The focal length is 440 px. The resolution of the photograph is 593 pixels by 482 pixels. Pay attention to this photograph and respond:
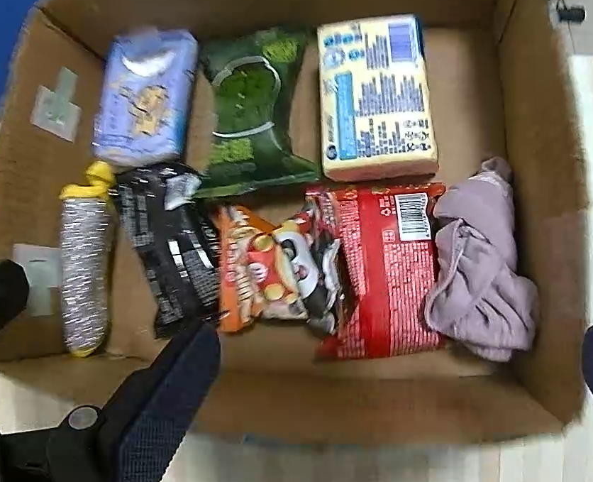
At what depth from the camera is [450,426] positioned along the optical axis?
0.530 ft

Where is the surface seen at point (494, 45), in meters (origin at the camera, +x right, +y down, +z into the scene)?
(0.129, -0.133, 0.253)

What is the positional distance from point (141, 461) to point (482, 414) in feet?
0.486

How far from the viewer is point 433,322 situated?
215 millimetres

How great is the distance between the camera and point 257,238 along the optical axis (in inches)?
9.51

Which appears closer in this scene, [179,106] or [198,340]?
[198,340]

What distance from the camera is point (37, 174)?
0.928 feet

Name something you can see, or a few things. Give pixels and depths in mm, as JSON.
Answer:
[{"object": "open cardboard box", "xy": [389, 417], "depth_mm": 183}, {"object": "green packet", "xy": [254, 115], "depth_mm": 249}, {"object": "yellow pack", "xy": [378, 97], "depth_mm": 227}, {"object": "black packet", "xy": [172, 253], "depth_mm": 275}, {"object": "lilac cloth", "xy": [481, 271], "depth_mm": 200}, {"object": "red packet", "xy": [392, 267], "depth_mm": 227}]

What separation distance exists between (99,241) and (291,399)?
6.70 inches

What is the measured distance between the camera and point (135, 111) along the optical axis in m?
0.290

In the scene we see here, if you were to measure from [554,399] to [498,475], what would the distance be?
118 millimetres

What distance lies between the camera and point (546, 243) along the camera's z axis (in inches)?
7.12

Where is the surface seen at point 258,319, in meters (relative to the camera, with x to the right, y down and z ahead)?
(-0.026, 0.050, 0.283)

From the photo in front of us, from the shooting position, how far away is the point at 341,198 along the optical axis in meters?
0.251

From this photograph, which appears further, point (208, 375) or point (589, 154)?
point (589, 154)

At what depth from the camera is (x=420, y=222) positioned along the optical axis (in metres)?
0.231

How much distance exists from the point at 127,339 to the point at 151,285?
0.064 metres

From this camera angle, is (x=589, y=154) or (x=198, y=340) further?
(x=589, y=154)
